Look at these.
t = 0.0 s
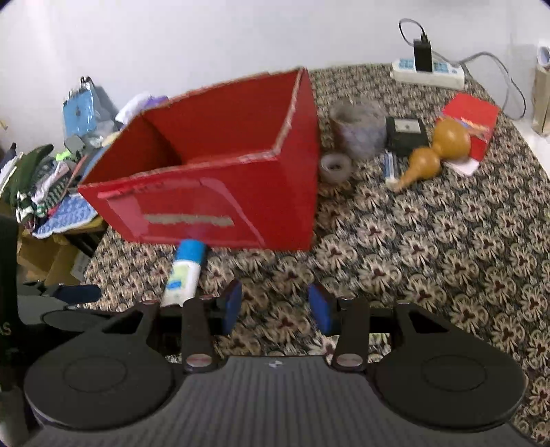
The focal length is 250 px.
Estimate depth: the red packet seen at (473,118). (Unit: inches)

10.4

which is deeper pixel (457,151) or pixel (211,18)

pixel (211,18)

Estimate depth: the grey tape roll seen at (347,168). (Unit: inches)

12.2

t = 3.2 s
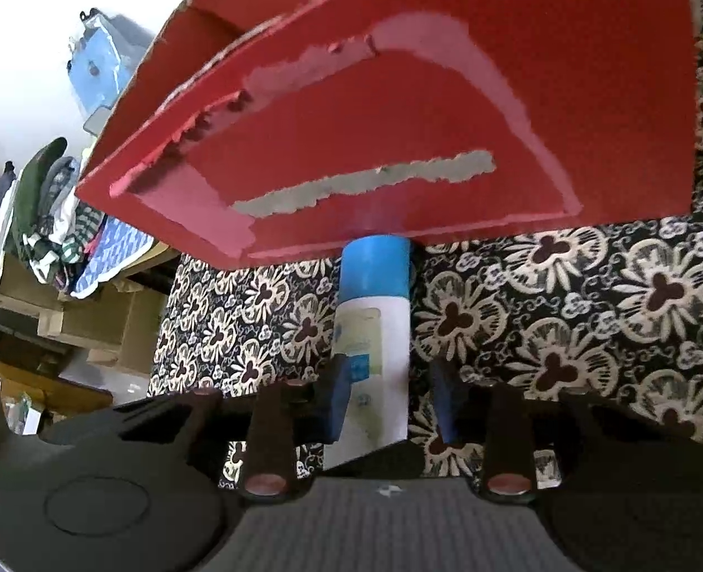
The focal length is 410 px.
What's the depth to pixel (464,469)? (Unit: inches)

5.6

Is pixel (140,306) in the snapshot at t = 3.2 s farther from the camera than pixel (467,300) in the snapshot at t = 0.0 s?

Yes

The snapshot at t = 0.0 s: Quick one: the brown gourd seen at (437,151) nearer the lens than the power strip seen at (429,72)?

Yes

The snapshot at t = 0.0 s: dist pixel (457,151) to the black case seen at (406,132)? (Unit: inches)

3.4

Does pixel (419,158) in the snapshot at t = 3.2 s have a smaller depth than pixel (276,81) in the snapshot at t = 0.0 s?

Yes

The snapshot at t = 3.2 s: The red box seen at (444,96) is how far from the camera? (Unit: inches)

3.8

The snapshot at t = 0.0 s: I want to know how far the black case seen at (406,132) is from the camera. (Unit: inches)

12.3

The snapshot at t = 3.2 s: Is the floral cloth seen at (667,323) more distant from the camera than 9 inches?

No

